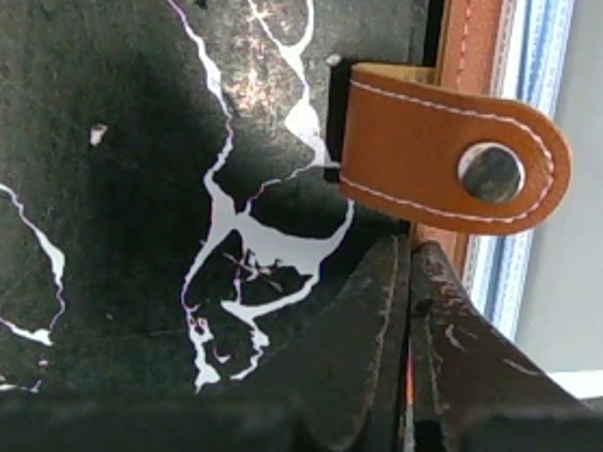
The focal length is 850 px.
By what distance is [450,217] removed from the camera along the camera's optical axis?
0.126 m

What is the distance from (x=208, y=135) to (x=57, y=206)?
0.083 ft

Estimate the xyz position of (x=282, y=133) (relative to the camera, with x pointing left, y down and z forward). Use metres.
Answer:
(0.003, -0.016, 0.142)

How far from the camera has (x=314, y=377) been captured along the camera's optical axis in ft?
0.284

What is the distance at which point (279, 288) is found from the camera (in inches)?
5.88

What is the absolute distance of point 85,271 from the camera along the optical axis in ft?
0.461

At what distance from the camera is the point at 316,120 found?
0.467ft

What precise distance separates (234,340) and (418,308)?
4.9 centimetres

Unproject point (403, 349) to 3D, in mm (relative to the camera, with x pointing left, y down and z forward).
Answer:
(-12, 14, 97)

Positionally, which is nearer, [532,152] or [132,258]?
[532,152]

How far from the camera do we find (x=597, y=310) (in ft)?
0.504

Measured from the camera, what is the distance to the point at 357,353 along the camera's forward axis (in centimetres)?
9.4

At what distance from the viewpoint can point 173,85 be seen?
0.444ft

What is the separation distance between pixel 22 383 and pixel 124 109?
47 millimetres

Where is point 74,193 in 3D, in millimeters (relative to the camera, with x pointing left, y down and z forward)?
(35, -5, 137)

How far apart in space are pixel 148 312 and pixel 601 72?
8.7 centimetres

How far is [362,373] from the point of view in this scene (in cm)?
8.8

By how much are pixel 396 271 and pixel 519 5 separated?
0.049 meters

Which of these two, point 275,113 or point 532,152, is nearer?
point 532,152

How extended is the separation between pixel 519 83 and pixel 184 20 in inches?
2.19
